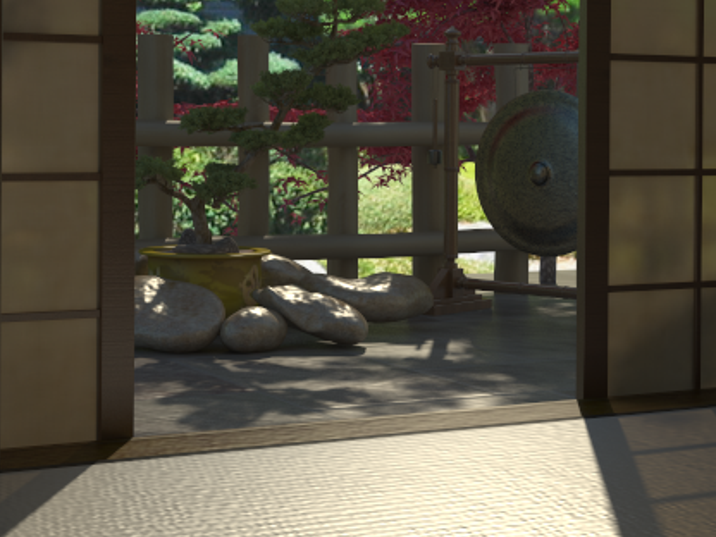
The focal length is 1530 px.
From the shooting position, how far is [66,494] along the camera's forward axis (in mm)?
2329

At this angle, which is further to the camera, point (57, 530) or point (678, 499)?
point (678, 499)

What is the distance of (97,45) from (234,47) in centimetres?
685

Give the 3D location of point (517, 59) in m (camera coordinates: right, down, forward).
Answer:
(0.57, -0.75, 5.48)

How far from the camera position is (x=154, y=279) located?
4.77 metres

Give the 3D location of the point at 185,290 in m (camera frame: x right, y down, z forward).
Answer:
(-0.53, 0.07, 4.71)

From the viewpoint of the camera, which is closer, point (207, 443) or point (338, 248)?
point (207, 443)

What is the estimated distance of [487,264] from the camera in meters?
10.1

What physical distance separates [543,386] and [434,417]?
1.07 meters

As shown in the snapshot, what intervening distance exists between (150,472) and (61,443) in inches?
13.2

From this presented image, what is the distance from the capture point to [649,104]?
3.38 m

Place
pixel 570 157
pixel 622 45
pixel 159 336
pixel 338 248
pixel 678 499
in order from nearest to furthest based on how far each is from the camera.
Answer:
1. pixel 678 499
2. pixel 622 45
3. pixel 159 336
4. pixel 570 157
5. pixel 338 248

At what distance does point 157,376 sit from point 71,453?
4.81 ft

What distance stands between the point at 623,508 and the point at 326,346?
246cm

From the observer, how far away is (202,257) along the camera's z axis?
4.84 m

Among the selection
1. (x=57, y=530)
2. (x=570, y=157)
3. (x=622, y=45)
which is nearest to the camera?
(x=57, y=530)

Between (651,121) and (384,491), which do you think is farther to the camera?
(651,121)

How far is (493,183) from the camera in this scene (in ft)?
18.3

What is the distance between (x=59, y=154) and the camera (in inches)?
107

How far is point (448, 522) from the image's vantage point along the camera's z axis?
2232 millimetres

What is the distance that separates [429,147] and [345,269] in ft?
2.03

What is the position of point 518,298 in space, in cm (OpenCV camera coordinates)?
(64, 12, 621)

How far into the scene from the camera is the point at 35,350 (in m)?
2.72
